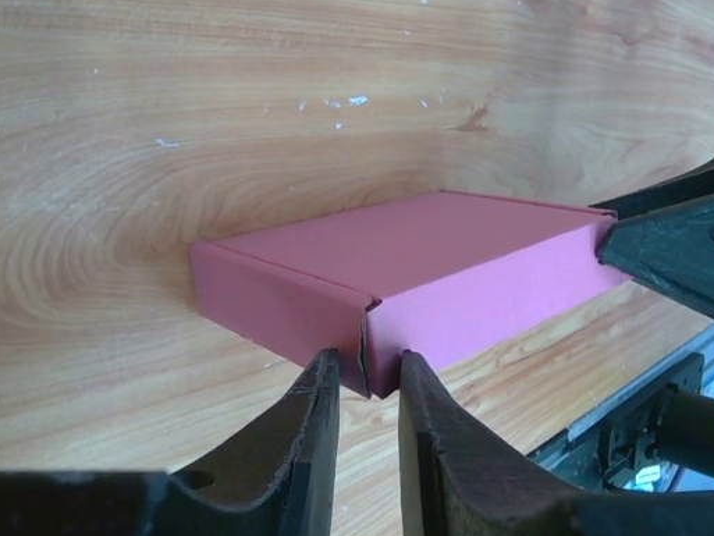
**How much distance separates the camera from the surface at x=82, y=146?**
Around 16.6 centimeters

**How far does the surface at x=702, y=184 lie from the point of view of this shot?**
Around 24.0 centimeters

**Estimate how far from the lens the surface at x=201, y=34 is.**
Around 18.4 centimeters

